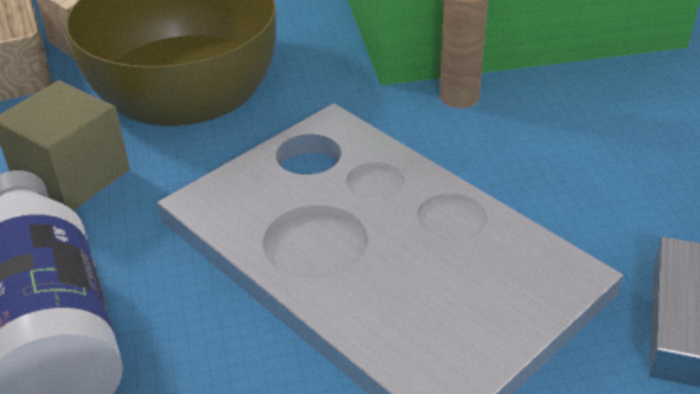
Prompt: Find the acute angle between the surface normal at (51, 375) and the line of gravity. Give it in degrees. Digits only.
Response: 90

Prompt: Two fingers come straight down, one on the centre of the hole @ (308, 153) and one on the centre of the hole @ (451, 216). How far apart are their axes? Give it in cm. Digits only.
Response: 9

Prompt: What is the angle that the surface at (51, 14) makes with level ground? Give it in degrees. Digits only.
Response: 90

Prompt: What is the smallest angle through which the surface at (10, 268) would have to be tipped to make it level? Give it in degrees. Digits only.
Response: 11

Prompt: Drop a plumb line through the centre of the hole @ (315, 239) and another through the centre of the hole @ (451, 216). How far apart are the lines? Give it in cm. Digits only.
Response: 7

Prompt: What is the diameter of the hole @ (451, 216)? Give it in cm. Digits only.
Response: 4

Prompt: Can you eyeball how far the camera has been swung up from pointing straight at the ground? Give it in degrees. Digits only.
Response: 49

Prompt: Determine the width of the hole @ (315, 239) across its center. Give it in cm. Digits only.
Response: 5

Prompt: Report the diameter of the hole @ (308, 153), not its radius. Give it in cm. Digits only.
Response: 4

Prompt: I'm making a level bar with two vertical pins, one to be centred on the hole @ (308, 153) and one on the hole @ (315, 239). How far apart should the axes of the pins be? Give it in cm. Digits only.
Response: 7

